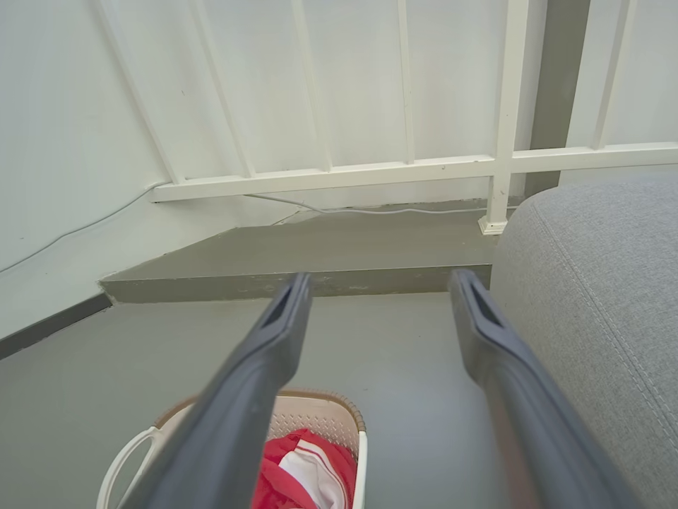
| estimated depth of the surface at column 626, row 464 | 19.9 cm |
| larger camera distance the surface at column 350, row 412 or the surface at column 30, row 278 | the surface at column 30, row 278 |
| the surface at column 601, row 37 camera distance | 73.6 cm |
| distant one of the surface at column 51, row 343, the surface at column 458, row 262 | the surface at column 51, row 343 |
| the surface at column 125, row 19 camera distance | 75.9 cm |
| the surface at column 458, row 262 to the surface at column 51, row 343 dist | 100.6 cm |
